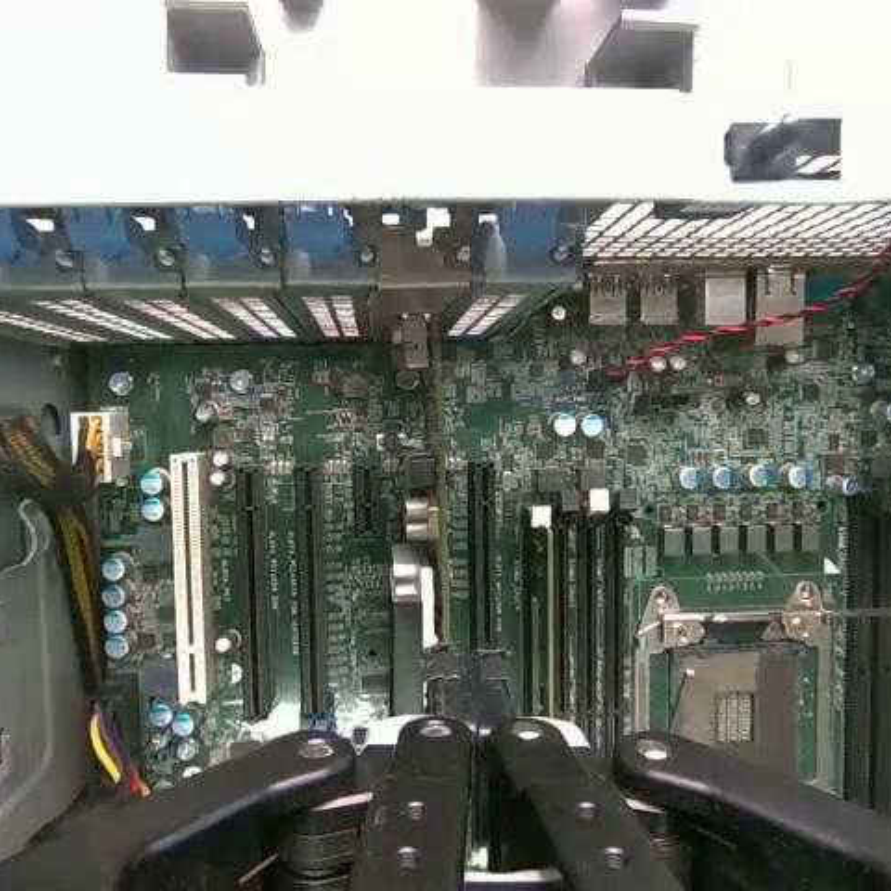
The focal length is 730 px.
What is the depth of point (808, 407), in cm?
27.0
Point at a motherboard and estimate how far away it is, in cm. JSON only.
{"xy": [578, 520], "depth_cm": 26.0}
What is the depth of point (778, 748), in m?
0.274
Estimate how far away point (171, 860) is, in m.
0.082
